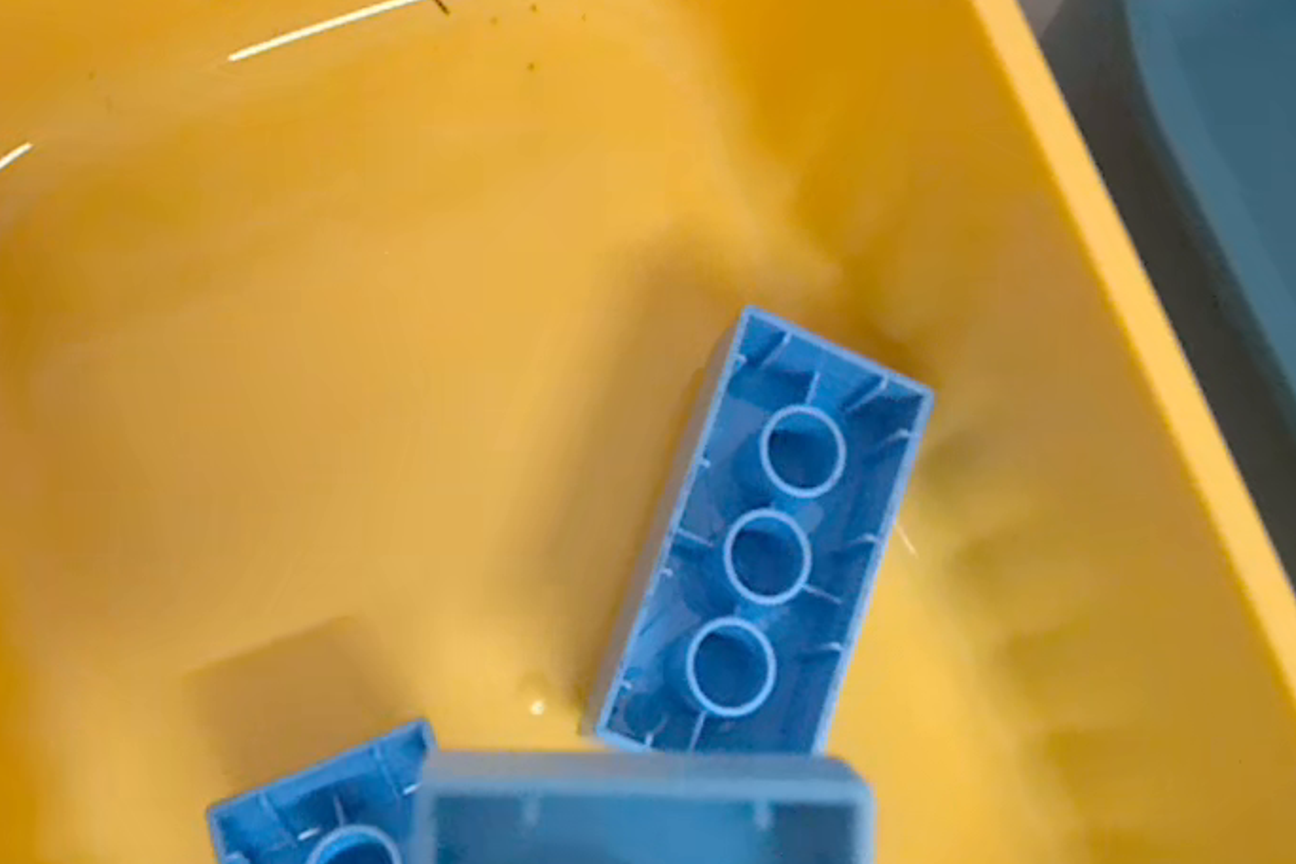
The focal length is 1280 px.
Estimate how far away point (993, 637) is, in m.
0.20
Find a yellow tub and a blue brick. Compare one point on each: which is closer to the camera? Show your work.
Yellow tub: pixel (216, 88), depth ≈ 20.5 cm
Blue brick: pixel (722, 681), depth ≈ 18.3 cm
Depths: 18.3 < 20.5
Answer: blue brick
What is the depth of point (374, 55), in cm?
21.0
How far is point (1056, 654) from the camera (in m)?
0.19
